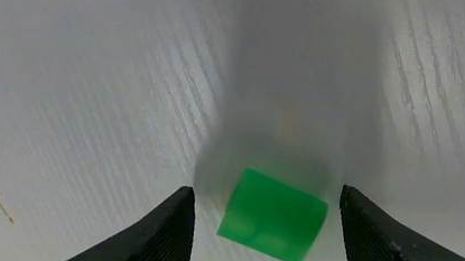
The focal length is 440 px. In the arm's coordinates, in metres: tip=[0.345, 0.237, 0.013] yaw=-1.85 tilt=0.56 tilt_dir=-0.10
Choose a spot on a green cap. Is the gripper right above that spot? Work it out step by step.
Green cap: pixel (271, 217)
Going straight down, the gripper lands at: (265, 198)
Offset right in the picture ≈ 0.002 m
Offset up in the picture ≈ -0.004 m
Picture right, in the arm's axes = (cos(yaw), sin(yaw)) = (cos(-1.85), sin(-1.85)) = (-0.276, -0.961)
Picture up, in the arm's axes = (-sin(yaw), cos(yaw)) = (0.961, -0.276)
Move = offset right · picture right + offset up · picture up = 0.002 · (-0.276, -0.961) + (-0.004) · (0.961, -0.276) = (-0.004, -0.001) m
Goal = tip + move = (0.345, 0.237) + (-0.004, -0.001) = (0.341, 0.236) m
Length of the move = √((-0.004)² + (-0.001)²) = 0.004 m
Lined up (within 0.02 m)? 0.004 < 0.02, so yes
